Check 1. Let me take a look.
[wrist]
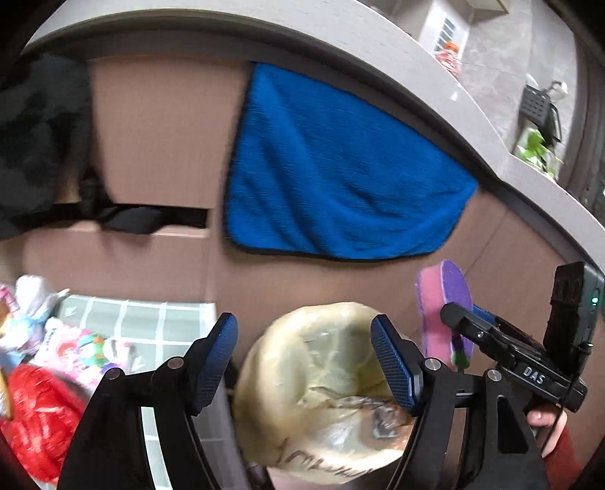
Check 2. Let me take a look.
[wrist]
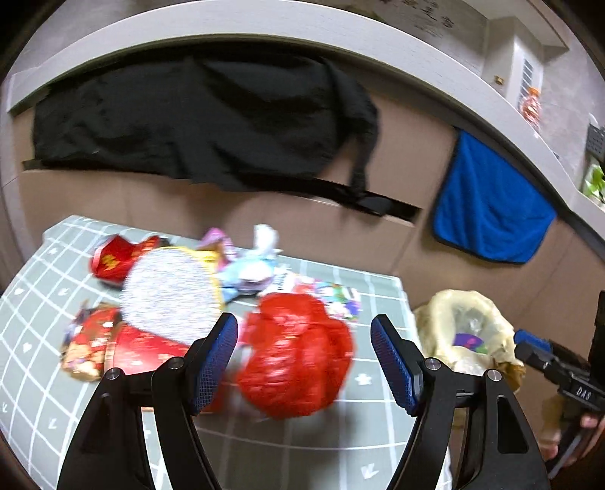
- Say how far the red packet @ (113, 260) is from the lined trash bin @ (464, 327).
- 576 millimeters
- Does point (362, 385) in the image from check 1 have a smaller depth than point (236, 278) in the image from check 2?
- No
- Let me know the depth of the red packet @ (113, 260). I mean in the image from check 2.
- 202 millimeters
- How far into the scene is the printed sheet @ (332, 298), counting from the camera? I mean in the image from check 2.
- 253 millimeters
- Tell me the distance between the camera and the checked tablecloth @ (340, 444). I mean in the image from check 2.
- 146 millimeters
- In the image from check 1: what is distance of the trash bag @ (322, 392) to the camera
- 274 millimeters
